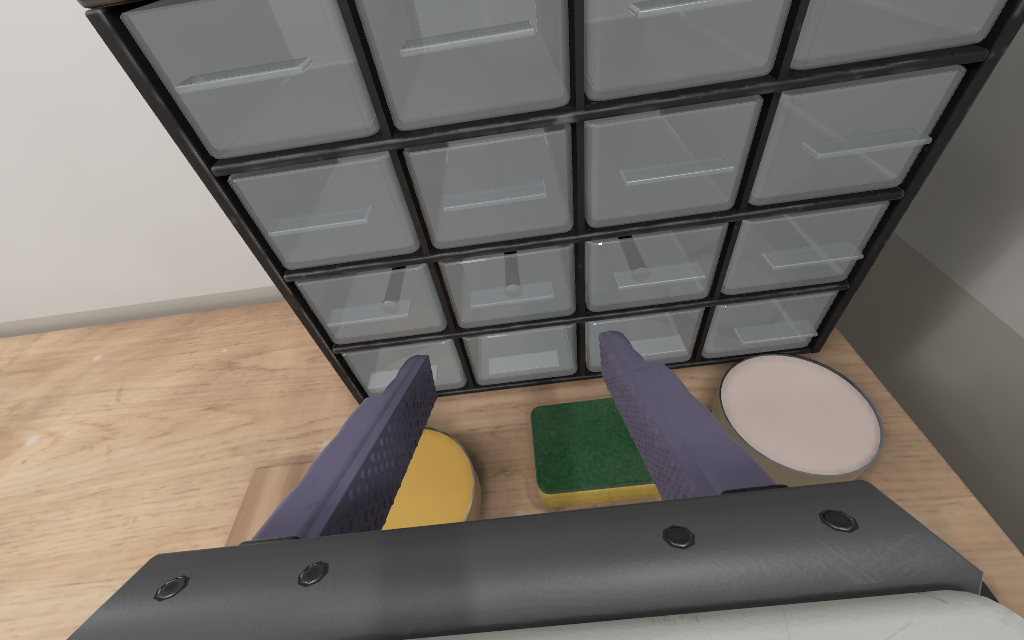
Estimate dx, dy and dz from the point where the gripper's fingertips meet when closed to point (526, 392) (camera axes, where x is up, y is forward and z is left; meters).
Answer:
(-0.040, 0.158, -0.011)

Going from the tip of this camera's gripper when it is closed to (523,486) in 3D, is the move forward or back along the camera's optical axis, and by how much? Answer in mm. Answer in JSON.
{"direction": "forward", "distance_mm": 101}

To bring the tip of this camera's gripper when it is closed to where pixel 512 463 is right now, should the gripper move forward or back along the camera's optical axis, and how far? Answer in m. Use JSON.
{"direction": "forward", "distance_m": 0.114}

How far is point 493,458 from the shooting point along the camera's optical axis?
326 mm

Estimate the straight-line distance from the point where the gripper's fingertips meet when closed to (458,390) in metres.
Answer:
0.17

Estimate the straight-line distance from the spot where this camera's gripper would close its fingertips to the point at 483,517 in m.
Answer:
0.15

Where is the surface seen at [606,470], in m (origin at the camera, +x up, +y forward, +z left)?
(-0.099, 0.276, -0.062)

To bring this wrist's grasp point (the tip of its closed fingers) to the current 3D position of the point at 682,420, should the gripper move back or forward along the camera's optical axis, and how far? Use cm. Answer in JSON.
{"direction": "back", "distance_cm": 9.2}

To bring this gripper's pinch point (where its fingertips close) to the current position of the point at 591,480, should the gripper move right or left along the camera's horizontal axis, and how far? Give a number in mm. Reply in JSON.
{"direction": "right", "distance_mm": 50}

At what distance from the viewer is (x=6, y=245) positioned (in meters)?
0.43

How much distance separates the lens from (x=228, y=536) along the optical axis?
11.04 inches

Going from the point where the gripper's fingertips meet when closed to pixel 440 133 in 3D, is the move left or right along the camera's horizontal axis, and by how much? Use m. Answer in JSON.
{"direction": "left", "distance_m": 0.038}

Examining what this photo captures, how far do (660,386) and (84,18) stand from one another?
1.518ft

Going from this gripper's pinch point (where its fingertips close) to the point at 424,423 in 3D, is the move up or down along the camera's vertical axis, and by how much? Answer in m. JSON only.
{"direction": "down", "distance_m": 0.022}

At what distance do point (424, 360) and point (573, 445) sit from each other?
0.14m

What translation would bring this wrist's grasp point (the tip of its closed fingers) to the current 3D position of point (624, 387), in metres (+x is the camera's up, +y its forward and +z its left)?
(-0.002, -0.051, -0.040)

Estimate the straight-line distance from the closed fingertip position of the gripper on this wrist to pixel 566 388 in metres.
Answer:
0.17

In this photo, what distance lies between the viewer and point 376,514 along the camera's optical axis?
0.399 ft

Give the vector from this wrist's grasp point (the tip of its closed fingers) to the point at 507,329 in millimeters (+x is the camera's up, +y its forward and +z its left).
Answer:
(16, 107, 5)

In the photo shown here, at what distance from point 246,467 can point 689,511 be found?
385 millimetres
